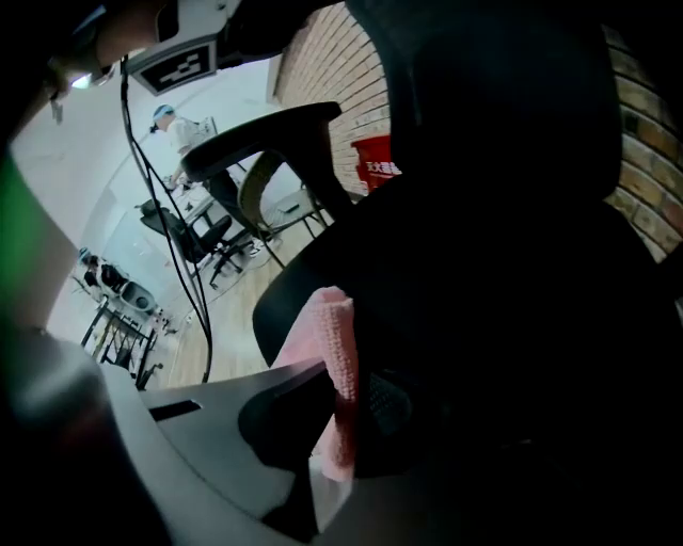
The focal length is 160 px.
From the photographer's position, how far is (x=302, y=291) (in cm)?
17.8

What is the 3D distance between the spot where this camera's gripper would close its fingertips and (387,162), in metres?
0.605

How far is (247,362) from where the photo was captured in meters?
0.732

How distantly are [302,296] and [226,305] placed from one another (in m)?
1.400

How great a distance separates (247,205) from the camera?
0.483 m

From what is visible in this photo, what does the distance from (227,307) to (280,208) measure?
37.92 inches

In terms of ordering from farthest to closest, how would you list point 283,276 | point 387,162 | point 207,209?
1. point 207,209
2. point 387,162
3. point 283,276

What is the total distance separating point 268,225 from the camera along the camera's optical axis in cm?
61.8

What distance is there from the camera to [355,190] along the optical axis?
1.235m

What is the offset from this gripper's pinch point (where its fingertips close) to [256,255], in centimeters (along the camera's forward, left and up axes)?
(144.0, 90.0, 23.1)

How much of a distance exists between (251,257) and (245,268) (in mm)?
160

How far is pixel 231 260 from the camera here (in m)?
1.527

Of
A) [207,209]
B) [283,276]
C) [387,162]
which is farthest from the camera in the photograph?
[207,209]

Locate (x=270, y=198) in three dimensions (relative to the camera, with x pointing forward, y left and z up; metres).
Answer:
(2.180, 1.108, 1.112)

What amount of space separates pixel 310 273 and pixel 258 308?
8.0 cm

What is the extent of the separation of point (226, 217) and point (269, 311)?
174.2 centimetres

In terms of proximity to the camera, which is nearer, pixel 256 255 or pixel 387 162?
pixel 387 162

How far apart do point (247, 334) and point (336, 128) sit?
1.481 m

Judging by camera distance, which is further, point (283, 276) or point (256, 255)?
point (256, 255)

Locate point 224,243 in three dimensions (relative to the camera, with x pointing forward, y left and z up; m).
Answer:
(1.514, 1.307, 0.317)

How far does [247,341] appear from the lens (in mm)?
827

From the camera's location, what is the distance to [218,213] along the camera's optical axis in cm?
156.6

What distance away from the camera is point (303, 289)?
179mm

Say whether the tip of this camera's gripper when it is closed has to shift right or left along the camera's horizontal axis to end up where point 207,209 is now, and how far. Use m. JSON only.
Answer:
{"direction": "left", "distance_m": 1.526}

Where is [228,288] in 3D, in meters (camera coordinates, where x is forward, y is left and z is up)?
(1.352, 1.105, -0.153)
